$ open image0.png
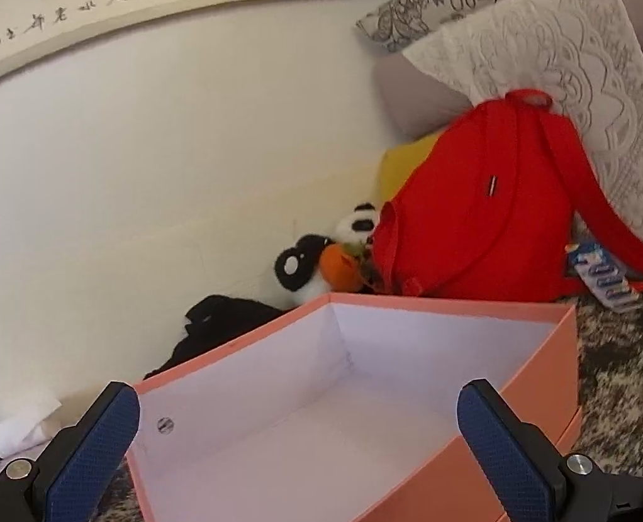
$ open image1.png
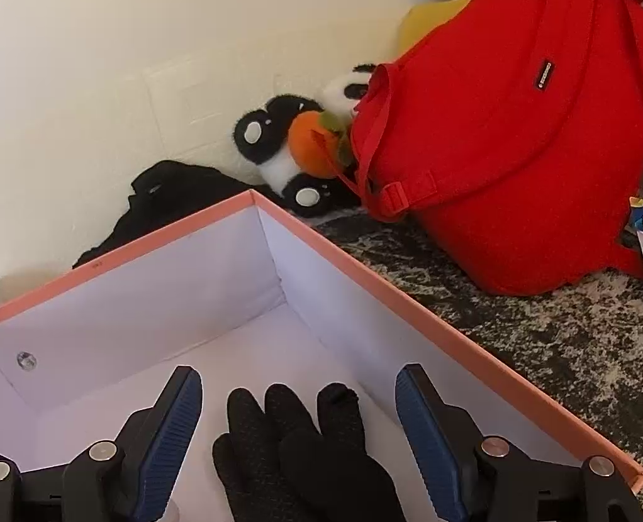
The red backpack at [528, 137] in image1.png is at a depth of 32.4 centimeters.
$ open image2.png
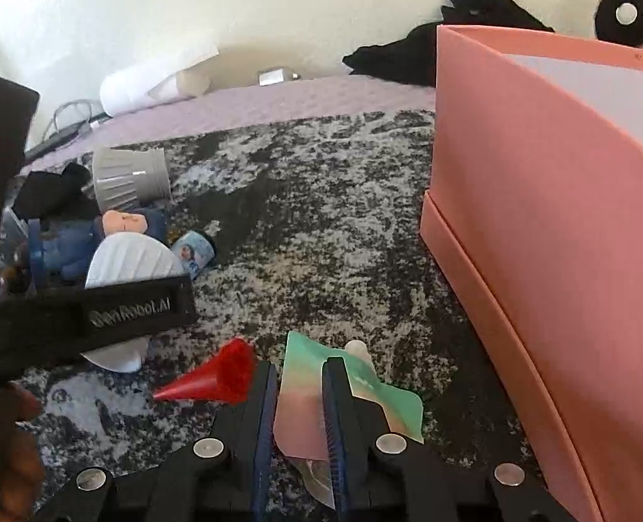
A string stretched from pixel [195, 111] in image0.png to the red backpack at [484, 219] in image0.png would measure 67.7 centimeters.
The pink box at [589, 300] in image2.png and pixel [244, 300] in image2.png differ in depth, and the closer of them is the pink box at [589, 300] in image2.png.
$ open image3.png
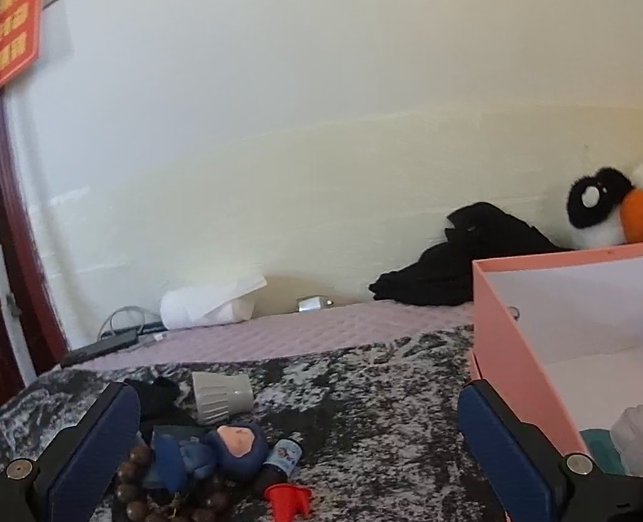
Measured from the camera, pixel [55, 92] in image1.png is 52.3 centimeters away.
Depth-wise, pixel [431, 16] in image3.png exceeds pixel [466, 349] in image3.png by 16.3 centimeters.
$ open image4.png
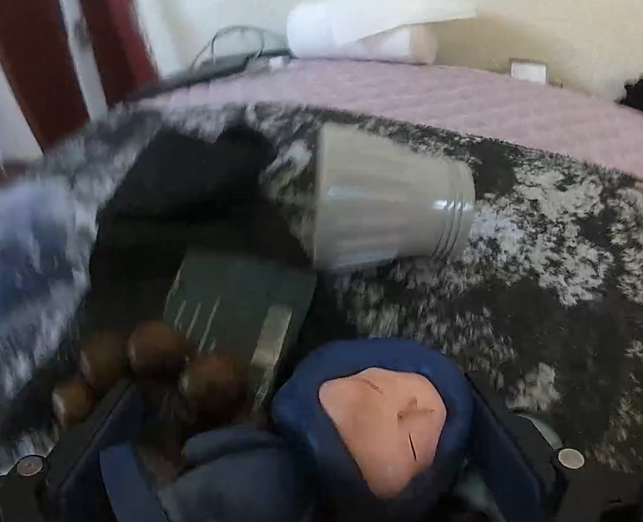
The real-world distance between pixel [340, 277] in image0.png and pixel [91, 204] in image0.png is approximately 55.9 centimeters.
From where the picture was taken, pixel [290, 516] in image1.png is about 18.1 centimeters away.
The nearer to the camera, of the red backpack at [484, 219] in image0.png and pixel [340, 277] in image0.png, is the red backpack at [484, 219] in image0.png.
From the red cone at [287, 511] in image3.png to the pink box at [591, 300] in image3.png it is 33.1 centimeters.
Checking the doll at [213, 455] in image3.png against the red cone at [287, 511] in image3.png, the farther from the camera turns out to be the doll.
